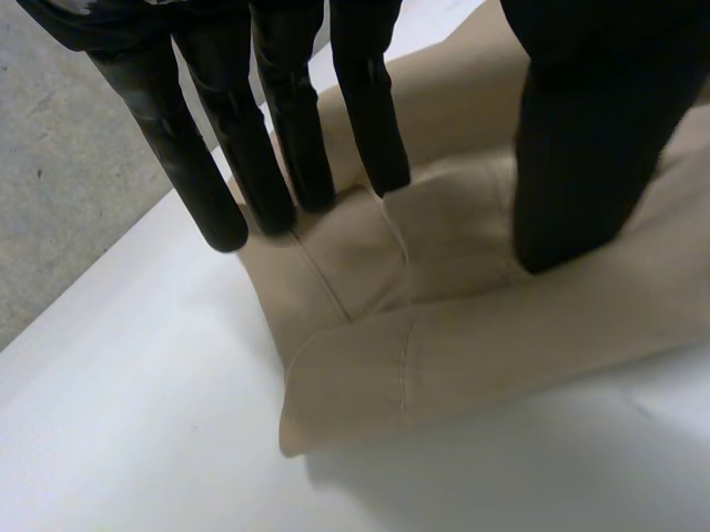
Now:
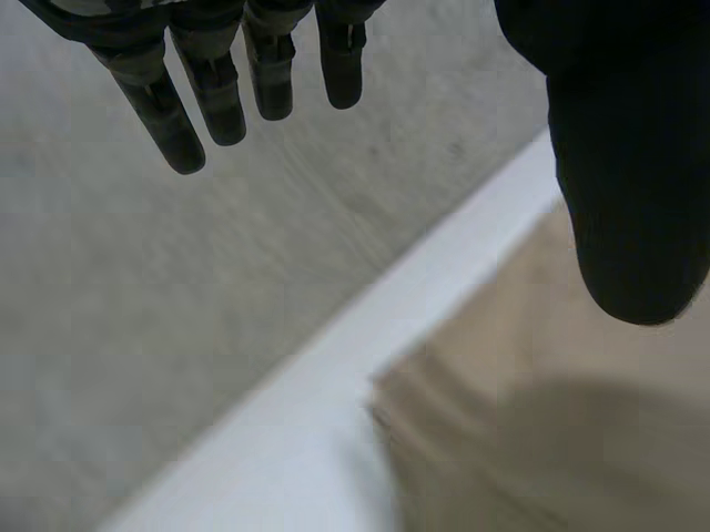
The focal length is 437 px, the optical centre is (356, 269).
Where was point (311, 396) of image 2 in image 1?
[143, 248]
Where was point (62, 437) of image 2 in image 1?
out of view
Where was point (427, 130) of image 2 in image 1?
out of view
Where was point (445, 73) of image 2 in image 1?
out of view
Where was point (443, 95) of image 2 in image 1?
out of view
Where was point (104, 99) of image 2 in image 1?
out of view
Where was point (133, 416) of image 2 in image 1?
out of view
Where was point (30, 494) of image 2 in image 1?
out of view
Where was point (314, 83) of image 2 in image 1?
out of view
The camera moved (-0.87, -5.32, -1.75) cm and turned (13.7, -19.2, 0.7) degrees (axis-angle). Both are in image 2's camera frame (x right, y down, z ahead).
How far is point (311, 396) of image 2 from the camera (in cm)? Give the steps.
In image 1: (143, 248)
Lens distortion: small
Without the rotation = (143, 248) rotated by (-13.7, 19.2, -0.7) degrees = (303, 353)
Parallax in y = 353 - 396 = -43 px
Pixels from centre = 353 - 269 = 84 px
Depth = (focal length * move down - pixels from centre * move ahead) / parallax = (437 * (-5.32) - 84 * (-1.75)) / (-43) = (-2324.84 - (-147)) / (-43) = -2177.84 / (-43) = 50.6 cm
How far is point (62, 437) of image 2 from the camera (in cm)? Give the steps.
In image 1: out of view, so can't triangulate
Depth ≈ 49.6 cm
